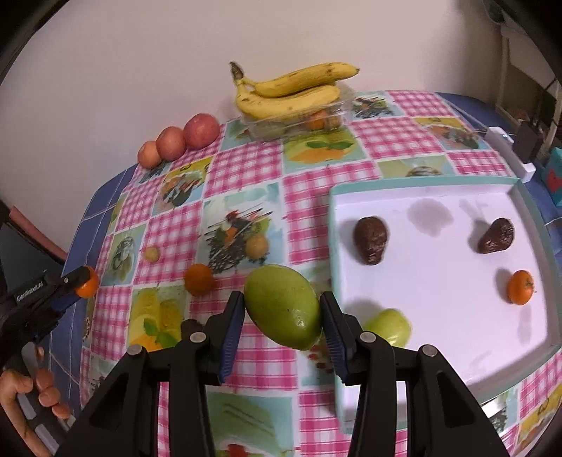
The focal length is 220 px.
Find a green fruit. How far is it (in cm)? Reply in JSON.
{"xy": [390, 327], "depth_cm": 13.1}
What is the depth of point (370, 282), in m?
0.184
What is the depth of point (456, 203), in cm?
19.0
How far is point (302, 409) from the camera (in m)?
0.146
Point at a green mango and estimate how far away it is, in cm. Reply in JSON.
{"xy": [283, 311], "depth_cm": 9.6}
